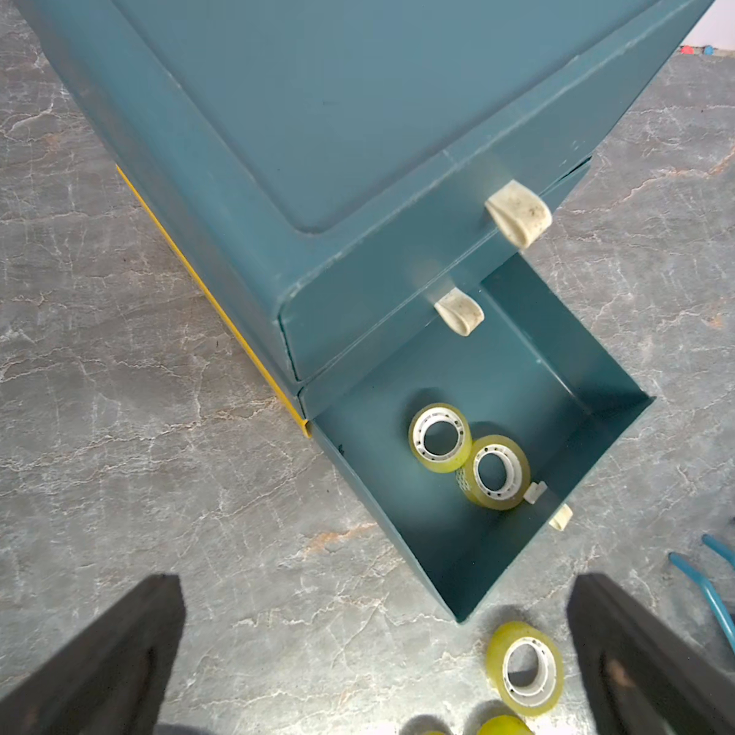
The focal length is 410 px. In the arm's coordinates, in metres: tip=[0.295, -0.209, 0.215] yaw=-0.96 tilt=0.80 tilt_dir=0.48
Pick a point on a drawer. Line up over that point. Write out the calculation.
Drawer: at (536, 386)
Spot straight below the gripper: (331, 537)
Gap right in the picture ≈ 0.160 m
Gap up in the picture ≈ 0.103 m
Picture right, in the arm's axes = (cos(yaw), sin(yaw)) = (cos(-0.96), sin(-0.96)) = (0.574, -0.819)
Picture up, in the arm's axes = (-sin(yaw), cos(yaw)) = (0.819, 0.574)
Move = gap right × picture right + gap up × picture up = 0.160 × (0.574, -0.819) + 0.103 × (0.819, 0.574) = (0.176, -0.072) m
Goal = tip + move = (0.295, -0.209) + (0.176, -0.072) = (0.471, -0.281) m
Length of the move = √(0.176² + (-0.072)²) = 0.190 m
Lined up before moving (within 0.02 m)? 0.190 ≥ 0.02, so no
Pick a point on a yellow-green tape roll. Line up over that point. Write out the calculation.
Yellow-green tape roll: at (500, 498)
Spot straight below the gripper: (331, 537)
Gap right in the picture ≈ 0.116 m
Gap up in the picture ≈ 0.023 m
Picture right, in the arm's axes = (cos(yaw), sin(yaw)) = (cos(-0.96), sin(-0.96)) = (0.574, -0.819)
Picture up, in the arm's axes = (-sin(yaw), cos(yaw)) = (0.819, 0.574)
Move = gap right × picture right + gap up × picture up = 0.116 × (0.574, -0.819) + 0.023 × (0.819, 0.574) = (0.085, -0.082) m
Goal = tip + move = (0.295, -0.209) + (0.085, -0.082) = (0.380, -0.291) m
Length of the move = √(0.085² + (-0.082)²) = 0.118 m
Lined up before moving (within 0.02 m)? 0.118 ≥ 0.02, so no
